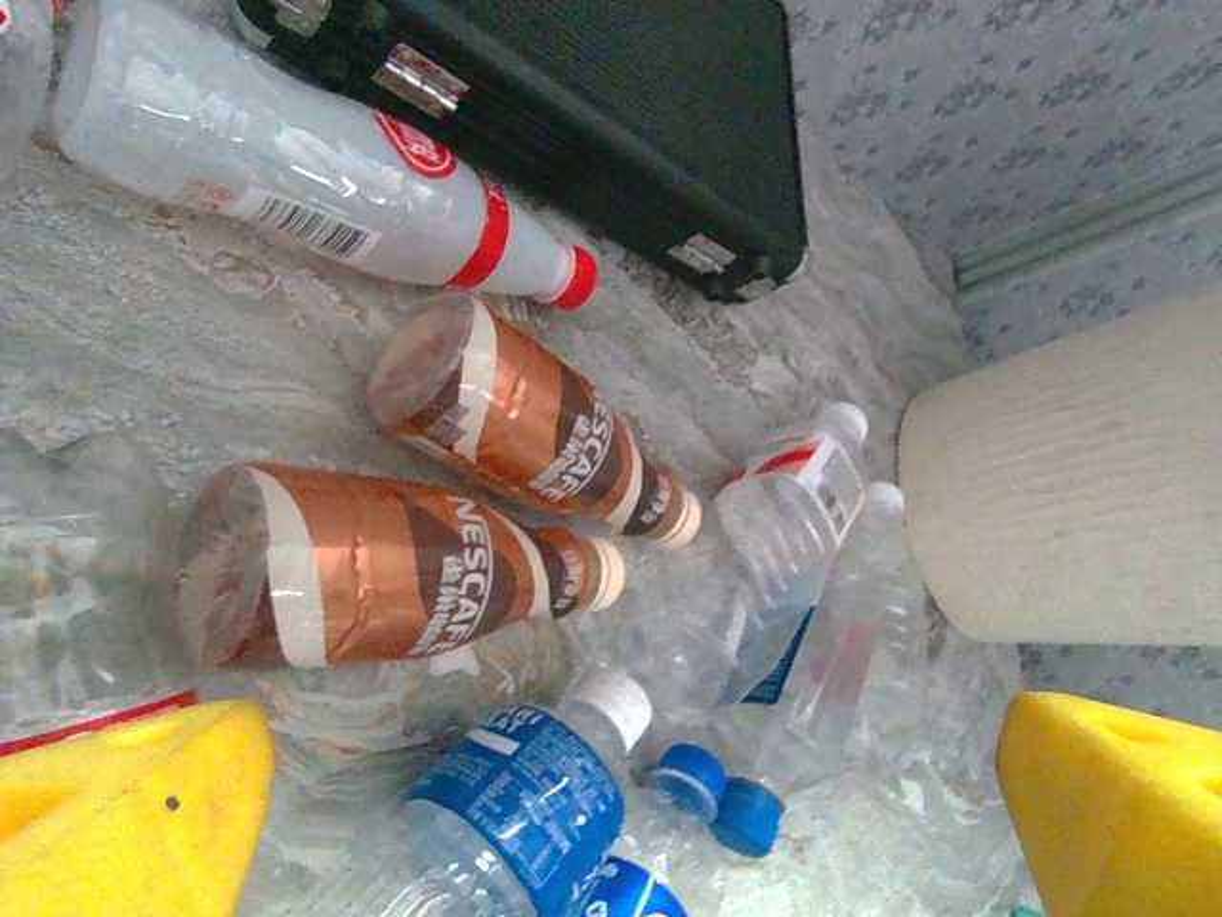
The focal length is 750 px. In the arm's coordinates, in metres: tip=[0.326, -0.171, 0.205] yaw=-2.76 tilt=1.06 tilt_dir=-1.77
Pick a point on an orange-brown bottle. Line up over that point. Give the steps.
Orange-brown bottle: pixel (312, 568)
Where the gripper would land: (188, 741)
Gap right in the picture ≈ 0.004 m
Gap up in the picture ≈ 0.043 m
Picture right, in the arm's axes = (cos(yaw), sin(yaw)) = (cos(-2.76), sin(-2.76)) = (-0.928, -0.372)
Picture up, in the arm's axes = (-sin(yaw), cos(yaw)) = (0.372, -0.928)
Move = gap right × picture right + gap up × picture up = 0.004 × (-0.928, -0.372) + 0.043 × (0.372, -0.928) = (0.012, -0.041) m
New position = tip + move = (0.326, -0.171) + (0.012, -0.041) = (0.338, -0.212) m
Distance to move = √(0.012² + (-0.041)²) = 0.043 m
Lined up to begin with (within 0.02 m)? 0.043 ≥ 0.02, so no
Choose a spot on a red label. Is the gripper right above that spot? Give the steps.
Red label: pixel (417, 148)
Where the gripper would land: (188, 741)
Gap right in the picture ≈ 0.022 m
Gap up in the picture ≈ 0.199 m
Picture right, in the arm's axes = (cos(yaw), sin(yaw)) = (cos(-2.76), sin(-2.76)) = (-0.928, -0.372)
Picture up, in the arm's axes = (-sin(yaw), cos(yaw)) = (0.372, -0.928)
Move = gap right × picture right + gap up × picture up = 0.022 × (-0.928, -0.372) + 0.199 × (0.372, -0.928) = (0.054, -0.193) m
New position = tip + move = (0.326, -0.171) + (0.054, -0.193) = (0.380, -0.364) m
Distance to move = √(0.054² + (-0.193)²) = 0.200 m
Lined up (within 0.02 m)? 0.200 ≥ 0.02, so no
